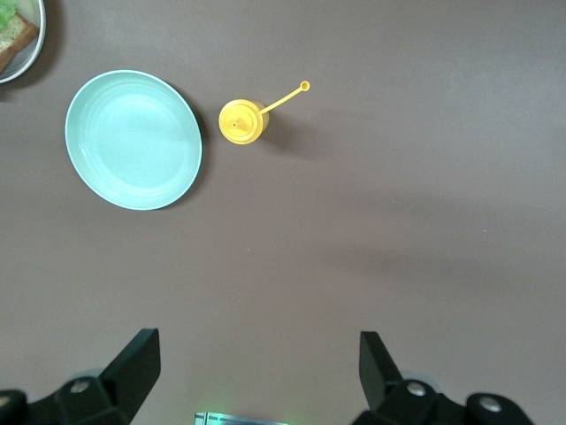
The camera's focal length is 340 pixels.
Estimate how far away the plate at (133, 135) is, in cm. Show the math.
Physical span ≈ 19.9 cm
Opposite edges: (81, 88), (185, 192)
Apparent span = √((185 − 81)² + (192 − 88)²) = 147 px
Distance = focal length × physical span / apparent span = 340 × 19.9 / 147 = 46.0 cm
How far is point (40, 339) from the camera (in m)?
0.629
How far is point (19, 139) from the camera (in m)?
0.520
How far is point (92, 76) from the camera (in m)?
0.491
